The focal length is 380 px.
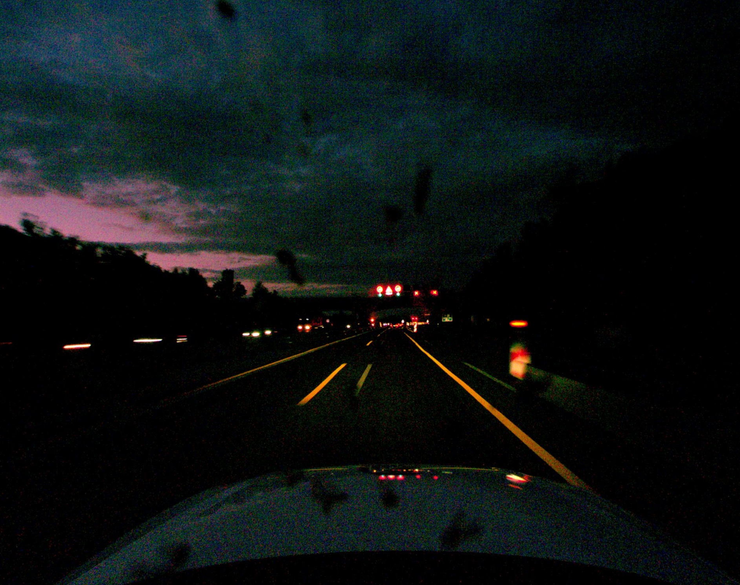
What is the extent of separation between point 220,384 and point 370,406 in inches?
194

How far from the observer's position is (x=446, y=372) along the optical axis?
11.0m

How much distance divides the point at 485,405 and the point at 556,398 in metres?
1.22

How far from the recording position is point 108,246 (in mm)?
51495

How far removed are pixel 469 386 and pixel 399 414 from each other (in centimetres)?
295

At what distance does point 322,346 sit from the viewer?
24.9 metres

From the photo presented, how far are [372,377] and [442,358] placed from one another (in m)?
5.55

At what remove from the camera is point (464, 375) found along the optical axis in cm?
1037

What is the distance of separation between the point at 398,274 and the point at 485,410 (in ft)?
230

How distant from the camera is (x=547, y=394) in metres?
6.79

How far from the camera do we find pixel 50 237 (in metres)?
49.6

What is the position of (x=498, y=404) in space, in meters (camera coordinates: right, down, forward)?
(2.34, 2.00, 6.73)

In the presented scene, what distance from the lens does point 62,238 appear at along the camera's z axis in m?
50.0

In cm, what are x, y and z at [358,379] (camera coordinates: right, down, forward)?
(-32, 235, 1042)

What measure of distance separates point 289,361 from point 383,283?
6116 centimetres

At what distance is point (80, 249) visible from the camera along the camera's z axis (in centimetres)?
5421

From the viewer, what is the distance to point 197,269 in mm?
80676

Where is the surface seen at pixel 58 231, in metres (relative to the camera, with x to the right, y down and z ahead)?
(-39.40, -7.49, 50.49)
